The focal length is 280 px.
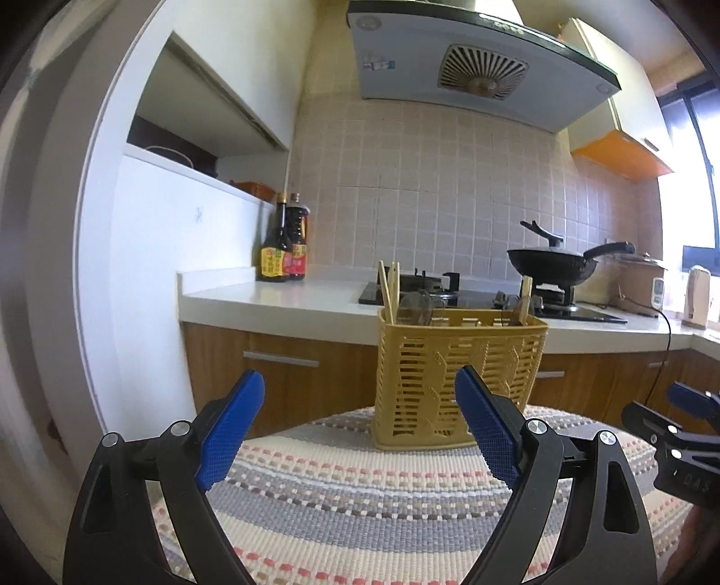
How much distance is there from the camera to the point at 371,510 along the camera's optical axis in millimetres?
186

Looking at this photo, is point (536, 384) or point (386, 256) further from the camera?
point (386, 256)

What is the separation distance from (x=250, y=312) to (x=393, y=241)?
679mm

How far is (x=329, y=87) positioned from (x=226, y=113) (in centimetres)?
54.3

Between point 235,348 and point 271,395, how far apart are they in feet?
0.368

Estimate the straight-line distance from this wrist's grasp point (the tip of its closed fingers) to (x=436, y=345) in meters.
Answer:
0.134

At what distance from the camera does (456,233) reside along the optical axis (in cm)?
98.1

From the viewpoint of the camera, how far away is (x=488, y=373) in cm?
25.1

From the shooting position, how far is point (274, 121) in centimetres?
77.3

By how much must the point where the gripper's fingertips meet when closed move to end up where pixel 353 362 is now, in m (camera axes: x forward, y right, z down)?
(0.330, -0.010, 0.074)

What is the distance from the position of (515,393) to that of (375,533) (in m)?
0.208

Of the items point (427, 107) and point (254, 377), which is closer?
point (254, 377)

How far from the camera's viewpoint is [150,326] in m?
0.384

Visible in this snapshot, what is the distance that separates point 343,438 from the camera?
0.291 metres

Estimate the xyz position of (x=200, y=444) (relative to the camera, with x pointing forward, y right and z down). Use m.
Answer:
(0.063, -0.047, 0.043)

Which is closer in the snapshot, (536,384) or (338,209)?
(536,384)

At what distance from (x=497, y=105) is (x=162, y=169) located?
1.186 meters

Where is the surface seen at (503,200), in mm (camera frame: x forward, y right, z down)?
(944, 571, -387)

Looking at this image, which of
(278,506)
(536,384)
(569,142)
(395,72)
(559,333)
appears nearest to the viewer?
(278,506)

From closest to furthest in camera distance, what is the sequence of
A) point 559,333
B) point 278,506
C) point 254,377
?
point 254,377, point 278,506, point 559,333

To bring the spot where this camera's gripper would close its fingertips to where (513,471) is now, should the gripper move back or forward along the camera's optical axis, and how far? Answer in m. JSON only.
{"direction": "back", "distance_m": 0.073}

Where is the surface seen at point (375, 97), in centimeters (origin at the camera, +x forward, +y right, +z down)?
(91.5, 6.4, -82.0)

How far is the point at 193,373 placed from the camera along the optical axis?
50.0 centimetres

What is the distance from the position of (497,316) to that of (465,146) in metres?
0.911

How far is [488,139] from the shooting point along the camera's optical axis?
909mm

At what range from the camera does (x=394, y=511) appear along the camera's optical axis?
0.184 meters

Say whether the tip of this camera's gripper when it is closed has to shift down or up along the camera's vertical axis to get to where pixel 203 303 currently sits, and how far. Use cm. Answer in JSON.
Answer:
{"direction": "up", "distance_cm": 2.6}
